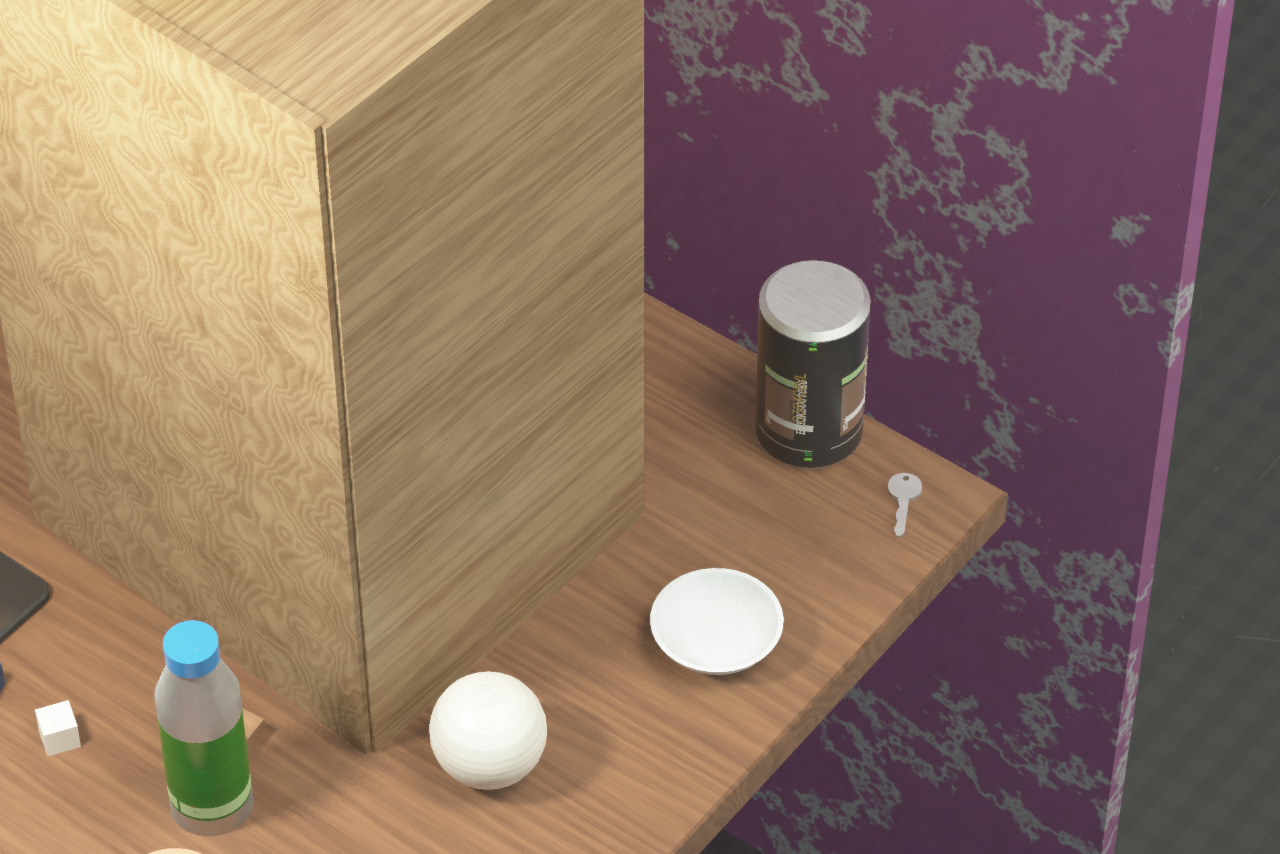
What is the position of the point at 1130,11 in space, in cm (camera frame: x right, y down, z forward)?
(28.8, -24.4, 247.4)

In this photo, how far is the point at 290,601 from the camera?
236.6cm

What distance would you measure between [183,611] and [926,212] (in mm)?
570

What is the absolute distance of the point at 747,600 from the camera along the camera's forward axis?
8.134ft

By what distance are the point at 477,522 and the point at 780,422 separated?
245 millimetres

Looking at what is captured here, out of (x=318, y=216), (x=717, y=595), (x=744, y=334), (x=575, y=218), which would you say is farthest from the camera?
(x=744, y=334)

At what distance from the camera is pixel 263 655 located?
2.43m

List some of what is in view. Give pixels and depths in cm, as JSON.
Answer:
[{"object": "bowl", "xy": [716, 620], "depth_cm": 247.8}, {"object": "block", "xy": [57, 728], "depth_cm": 240.6}]

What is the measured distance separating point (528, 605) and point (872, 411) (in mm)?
482

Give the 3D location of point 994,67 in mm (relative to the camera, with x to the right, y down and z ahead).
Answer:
(217, -221, 2582)

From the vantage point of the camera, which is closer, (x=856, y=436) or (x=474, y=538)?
(x=474, y=538)

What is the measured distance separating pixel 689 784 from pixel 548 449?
0.681ft

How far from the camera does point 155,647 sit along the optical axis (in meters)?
2.47

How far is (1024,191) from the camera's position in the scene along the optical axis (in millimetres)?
2638

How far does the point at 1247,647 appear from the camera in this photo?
349.4cm

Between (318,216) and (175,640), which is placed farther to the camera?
(175,640)

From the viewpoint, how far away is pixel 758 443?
2.58m

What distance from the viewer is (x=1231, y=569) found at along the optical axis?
11.647 ft
